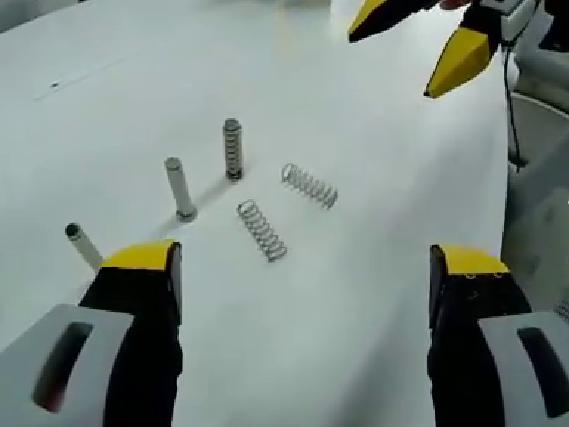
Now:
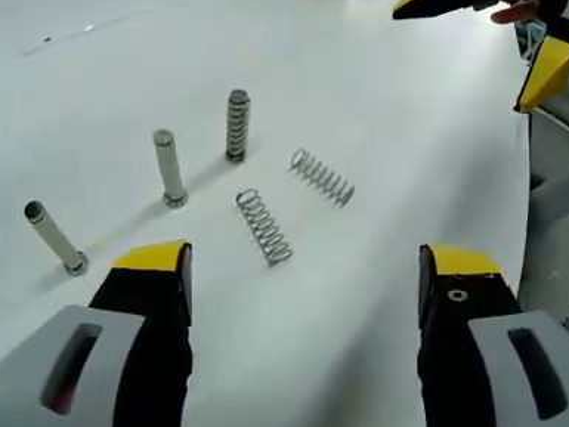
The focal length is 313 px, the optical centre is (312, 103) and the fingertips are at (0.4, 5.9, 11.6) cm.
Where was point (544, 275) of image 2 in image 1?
[526, 258]
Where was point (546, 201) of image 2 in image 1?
[522, 186]
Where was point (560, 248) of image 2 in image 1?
[542, 231]
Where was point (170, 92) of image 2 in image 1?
[172, 124]
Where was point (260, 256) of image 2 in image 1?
[261, 254]
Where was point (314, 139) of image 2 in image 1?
[300, 154]
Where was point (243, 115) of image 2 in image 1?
[236, 140]
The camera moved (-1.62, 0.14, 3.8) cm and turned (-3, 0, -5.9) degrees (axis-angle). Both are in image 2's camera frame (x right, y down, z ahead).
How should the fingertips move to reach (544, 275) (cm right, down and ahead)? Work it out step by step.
Same point in image 1: (526, 258)
Lens distortion: too large to triangulate
Depth by eye: about 17.8 cm
Right of the camera: about 19.5 cm
Down from the camera: about 14.4 cm
Offset = (right, down, depth) - fingertips = (19.5, 14.4, 17.8) - (0.4, 5.9, 11.6) = (19.1, 8.5, 6.2) cm
Between the fingers? no
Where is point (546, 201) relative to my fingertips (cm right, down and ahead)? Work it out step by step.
Same point in image 1: (522, 186)
Lens distortion: too large to triangulate
Depth by eye: about 23.1 cm
Right of the camera: about 22.8 cm
Down from the camera: about 9.5 cm
Offset = (right, down, depth) - fingertips = (22.8, 9.5, 23.1) - (0.4, 5.9, 11.6) = (22.4, 3.6, 11.5) cm
Between the fingers? no
